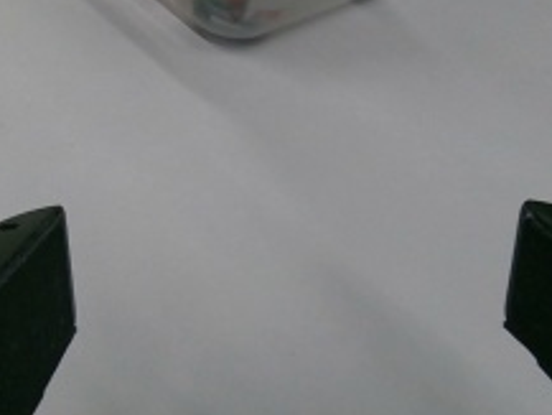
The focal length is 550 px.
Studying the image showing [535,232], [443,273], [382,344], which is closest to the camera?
[535,232]

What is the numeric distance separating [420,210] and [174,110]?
0.341ft

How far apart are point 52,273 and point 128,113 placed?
137 millimetres

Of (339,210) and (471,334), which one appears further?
(339,210)

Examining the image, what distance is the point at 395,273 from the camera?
7.61 inches

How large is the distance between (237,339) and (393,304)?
0.054 meters

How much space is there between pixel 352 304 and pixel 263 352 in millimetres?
35

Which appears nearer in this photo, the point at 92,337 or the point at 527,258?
the point at 527,258

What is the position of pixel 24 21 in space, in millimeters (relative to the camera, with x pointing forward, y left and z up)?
(233, 110, 81)

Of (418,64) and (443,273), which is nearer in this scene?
(443,273)

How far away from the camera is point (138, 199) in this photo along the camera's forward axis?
18.7cm

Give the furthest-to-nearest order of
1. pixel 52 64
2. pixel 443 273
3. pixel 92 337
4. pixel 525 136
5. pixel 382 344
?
1. pixel 525 136
2. pixel 52 64
3. pixel 443 273
4. pixel 382 344
5. pixel 92 337

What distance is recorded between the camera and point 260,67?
24.8 cm

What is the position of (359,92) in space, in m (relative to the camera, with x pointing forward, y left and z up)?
(0.253, -0.038, 0.052)

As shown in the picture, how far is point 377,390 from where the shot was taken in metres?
0.165

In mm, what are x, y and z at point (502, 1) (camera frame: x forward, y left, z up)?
(346, -140, 128)

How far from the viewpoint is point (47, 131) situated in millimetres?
197

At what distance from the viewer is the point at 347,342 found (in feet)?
0.564

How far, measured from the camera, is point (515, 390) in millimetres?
176

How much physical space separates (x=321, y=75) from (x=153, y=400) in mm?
165

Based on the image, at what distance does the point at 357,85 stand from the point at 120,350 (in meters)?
0.162

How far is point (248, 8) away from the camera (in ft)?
0.768

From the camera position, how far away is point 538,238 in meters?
0.092
